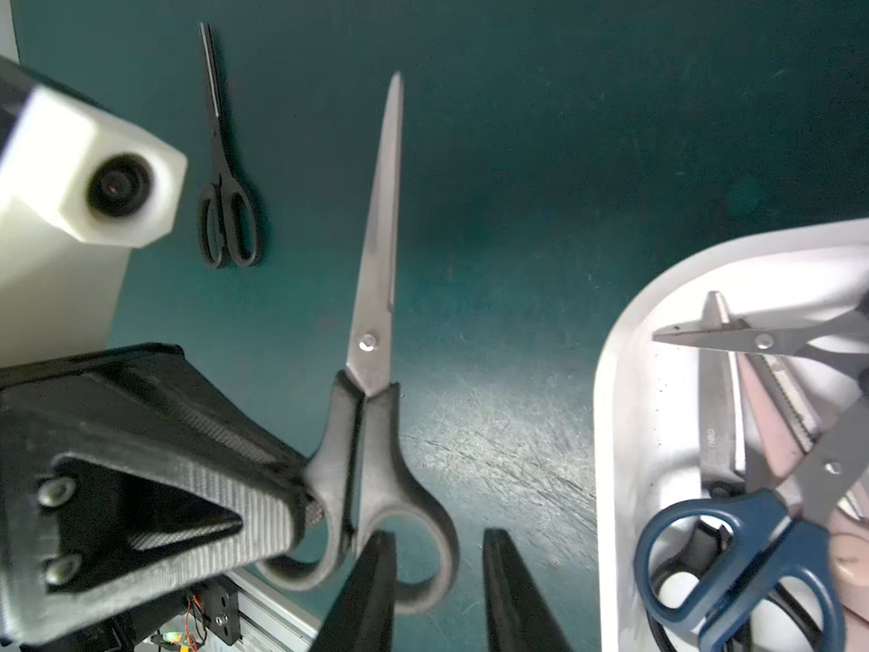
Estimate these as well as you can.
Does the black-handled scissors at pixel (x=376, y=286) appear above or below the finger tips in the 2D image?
Above.
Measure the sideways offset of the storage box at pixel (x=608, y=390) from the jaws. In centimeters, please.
right 6.3
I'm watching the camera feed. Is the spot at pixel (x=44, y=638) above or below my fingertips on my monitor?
Below.
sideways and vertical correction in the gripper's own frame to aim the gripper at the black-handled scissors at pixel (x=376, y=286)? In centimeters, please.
left 1.3, up 5.4
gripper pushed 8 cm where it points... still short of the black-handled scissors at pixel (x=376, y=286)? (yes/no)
No.
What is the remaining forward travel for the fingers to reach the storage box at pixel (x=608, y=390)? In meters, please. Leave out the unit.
0.051
